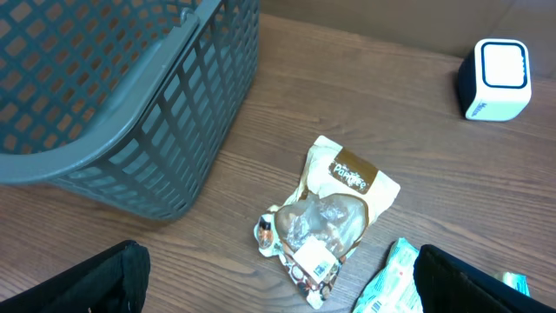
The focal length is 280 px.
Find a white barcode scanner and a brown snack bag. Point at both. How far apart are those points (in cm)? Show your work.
White barcode scanner: pixel (493, 74), depth ~ 47.7 cm
Brown snack bag: pixel (309, 230), depth ~ 39.0 cm
Difference across the image ~ 40.5 cm
Depth difference = 47.7 - 39.0 = 8.7 cm
Distance = sqrt(difference across the image**2 + depth difference**2) = sqrt(40.5**2 + 8.7**2) = 41.4 cm
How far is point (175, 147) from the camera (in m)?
0.295
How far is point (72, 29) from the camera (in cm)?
41.9
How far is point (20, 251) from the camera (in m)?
0.419
